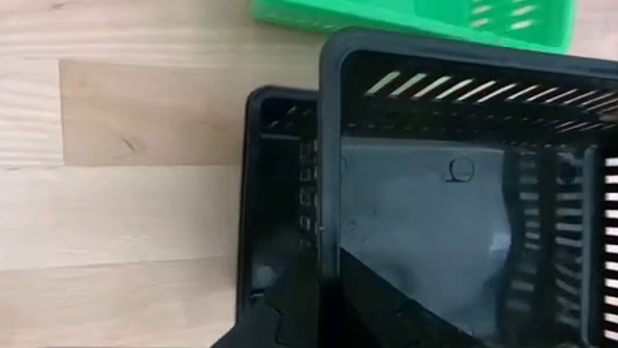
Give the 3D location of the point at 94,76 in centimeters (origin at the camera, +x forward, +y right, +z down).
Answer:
(18.1, -9.5, -4.3)

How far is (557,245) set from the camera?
19.5 cm

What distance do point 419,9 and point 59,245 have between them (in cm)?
21.9

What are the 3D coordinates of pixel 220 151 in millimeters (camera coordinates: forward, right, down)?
(206, -44, -11)

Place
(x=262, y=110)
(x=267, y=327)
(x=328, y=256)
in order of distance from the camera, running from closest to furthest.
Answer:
(x=267, y=327), (x=328, y=256), (x=262, y=110)

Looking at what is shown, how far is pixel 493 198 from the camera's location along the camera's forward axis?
186mm

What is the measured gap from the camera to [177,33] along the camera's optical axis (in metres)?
0.195

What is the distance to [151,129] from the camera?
192 millimetres

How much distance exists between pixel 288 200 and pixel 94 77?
0.335 ft

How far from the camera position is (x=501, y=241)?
0.610ft

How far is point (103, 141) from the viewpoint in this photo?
0.184 meters

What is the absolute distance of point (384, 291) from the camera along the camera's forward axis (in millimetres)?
79

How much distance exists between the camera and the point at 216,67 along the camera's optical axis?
20.3 cm

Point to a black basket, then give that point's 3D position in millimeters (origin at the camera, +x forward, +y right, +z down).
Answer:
[483,214], at (184, 73, 17)

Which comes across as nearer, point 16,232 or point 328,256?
point 328,256

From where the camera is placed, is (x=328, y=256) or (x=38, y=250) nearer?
(x=328, y=256)

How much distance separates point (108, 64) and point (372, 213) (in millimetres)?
131

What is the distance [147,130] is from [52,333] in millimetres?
100
